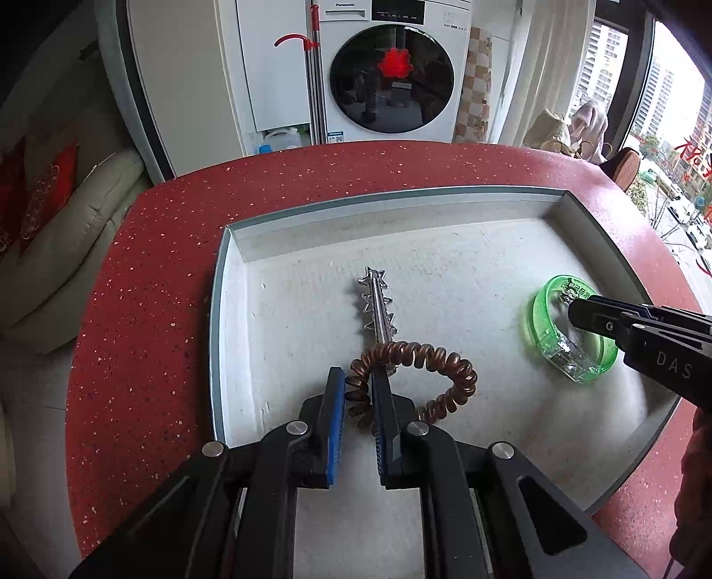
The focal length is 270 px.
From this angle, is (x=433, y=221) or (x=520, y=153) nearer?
(x=433, y=221)

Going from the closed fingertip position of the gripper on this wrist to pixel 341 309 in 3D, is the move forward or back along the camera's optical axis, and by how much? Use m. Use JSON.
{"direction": "forward", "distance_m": 0.027}

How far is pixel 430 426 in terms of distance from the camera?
78 millimetres

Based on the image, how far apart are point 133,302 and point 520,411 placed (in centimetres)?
27.9

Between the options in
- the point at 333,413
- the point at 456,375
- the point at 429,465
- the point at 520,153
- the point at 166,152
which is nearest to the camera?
the point at 429,465

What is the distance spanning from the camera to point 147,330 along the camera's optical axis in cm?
15.3

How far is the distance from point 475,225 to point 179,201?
294 mm

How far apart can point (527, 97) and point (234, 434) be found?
4.322 feet

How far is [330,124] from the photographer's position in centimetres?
92.3

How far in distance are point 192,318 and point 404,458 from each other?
0.514 feet

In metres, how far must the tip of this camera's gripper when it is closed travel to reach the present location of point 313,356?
0.027

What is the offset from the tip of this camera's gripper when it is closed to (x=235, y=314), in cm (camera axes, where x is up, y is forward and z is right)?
(2.9, 1.5, -7.0)

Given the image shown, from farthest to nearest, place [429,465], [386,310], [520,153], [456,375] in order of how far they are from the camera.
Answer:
[520,153], [386,310], [456,375], [429,465]

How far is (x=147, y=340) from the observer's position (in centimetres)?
14.9

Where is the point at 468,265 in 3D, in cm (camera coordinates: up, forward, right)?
(2.7, 17.5, 7.4)

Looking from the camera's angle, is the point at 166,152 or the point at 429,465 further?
the point at 166,152

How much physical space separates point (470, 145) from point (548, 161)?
0.438 feet

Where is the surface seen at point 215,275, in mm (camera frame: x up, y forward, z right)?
(15, 130, -75)

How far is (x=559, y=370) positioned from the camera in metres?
0.132

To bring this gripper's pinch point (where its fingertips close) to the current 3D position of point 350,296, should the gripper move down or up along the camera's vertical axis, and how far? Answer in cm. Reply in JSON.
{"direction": "up", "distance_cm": 4.0}

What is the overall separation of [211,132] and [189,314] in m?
0.758

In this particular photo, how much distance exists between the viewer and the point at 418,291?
0.164 m

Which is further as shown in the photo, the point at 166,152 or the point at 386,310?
the point at 166,152

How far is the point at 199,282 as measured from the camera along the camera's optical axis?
0.174 m

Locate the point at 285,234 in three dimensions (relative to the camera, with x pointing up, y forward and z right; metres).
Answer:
(0.045, 0.167, -0.047)

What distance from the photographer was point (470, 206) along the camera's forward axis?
18.5cm

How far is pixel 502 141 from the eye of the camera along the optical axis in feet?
3.113
